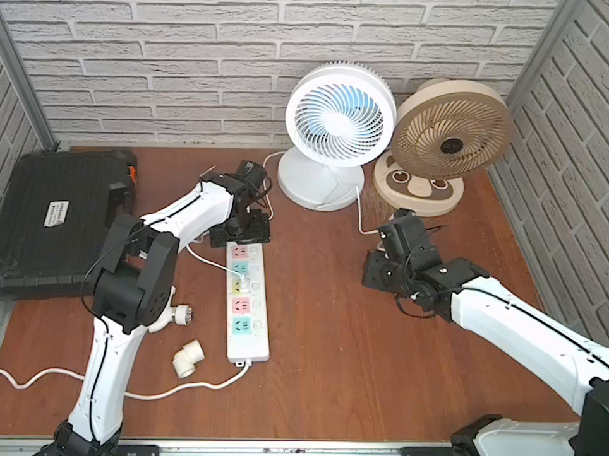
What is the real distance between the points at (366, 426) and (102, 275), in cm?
54.0
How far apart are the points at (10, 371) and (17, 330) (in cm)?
8.1
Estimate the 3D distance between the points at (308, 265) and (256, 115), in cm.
41.7
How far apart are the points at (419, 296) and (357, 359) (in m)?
0.316
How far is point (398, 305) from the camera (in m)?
0.761
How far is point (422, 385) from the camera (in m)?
0.852
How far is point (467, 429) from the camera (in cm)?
67.8
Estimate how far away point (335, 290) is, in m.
0.972
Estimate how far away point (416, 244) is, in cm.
66.5
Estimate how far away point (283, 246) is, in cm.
102.9
